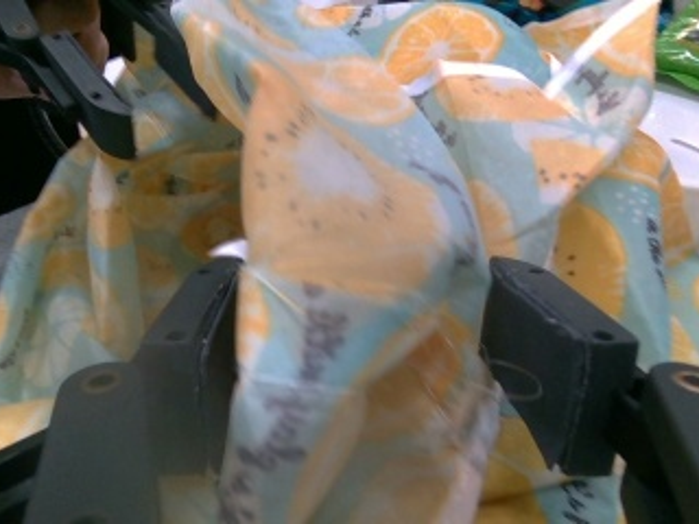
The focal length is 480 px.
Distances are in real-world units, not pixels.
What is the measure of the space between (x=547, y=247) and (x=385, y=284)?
54mm

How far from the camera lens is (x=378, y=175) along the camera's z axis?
7.7cm

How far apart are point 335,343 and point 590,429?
0.138 feet

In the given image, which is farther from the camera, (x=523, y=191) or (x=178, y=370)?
(x=523, y=191)

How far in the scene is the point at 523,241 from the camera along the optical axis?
0.362 ft

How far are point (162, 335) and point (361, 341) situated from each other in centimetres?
3.0

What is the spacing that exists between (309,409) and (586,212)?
0.348 ft

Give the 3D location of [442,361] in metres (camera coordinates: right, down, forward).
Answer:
(0.016, 0.018, 0.086)

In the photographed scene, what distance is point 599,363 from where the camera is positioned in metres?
0.070

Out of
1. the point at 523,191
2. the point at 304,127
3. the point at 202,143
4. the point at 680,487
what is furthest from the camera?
the point at 202,143

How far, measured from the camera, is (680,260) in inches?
7.19

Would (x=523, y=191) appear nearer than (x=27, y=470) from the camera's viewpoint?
No

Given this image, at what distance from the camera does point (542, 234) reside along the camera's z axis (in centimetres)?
11.1

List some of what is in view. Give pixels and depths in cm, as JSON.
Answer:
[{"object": "bag", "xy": [352, 219], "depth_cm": 7.3}]

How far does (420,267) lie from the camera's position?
0.073m

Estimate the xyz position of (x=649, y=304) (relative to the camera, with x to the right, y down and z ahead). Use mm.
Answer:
(64, 9, 105)

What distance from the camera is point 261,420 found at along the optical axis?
0.062 meters

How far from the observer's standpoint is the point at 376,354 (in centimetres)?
6.8
